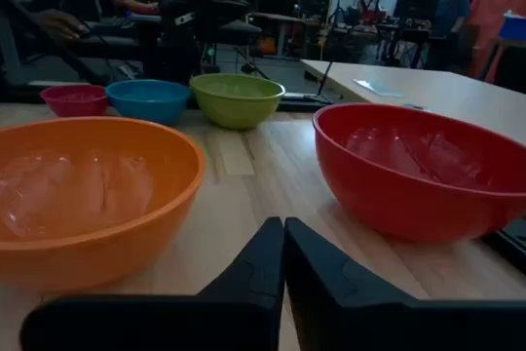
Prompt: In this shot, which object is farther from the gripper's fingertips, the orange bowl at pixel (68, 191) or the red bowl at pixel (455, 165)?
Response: red bowl

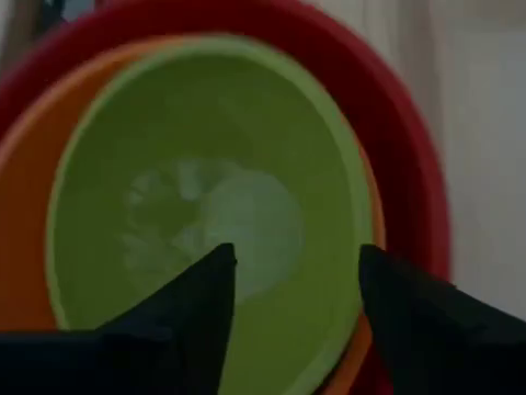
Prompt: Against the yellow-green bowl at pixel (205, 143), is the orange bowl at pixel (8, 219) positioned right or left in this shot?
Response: left

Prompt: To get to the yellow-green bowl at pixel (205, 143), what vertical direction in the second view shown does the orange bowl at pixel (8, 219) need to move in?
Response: up

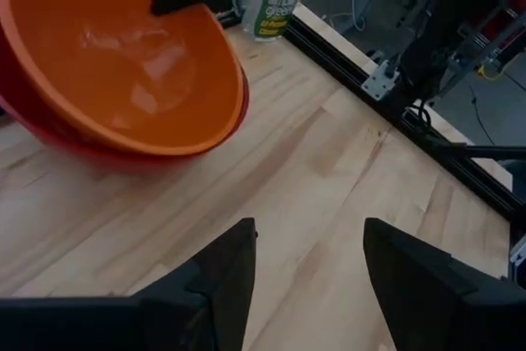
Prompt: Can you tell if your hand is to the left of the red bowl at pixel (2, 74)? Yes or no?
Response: no

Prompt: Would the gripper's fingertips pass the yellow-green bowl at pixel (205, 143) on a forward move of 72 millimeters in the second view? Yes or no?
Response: no

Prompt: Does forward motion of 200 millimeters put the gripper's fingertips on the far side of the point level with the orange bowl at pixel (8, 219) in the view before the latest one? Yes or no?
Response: yes

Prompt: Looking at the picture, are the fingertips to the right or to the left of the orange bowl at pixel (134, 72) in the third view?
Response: right

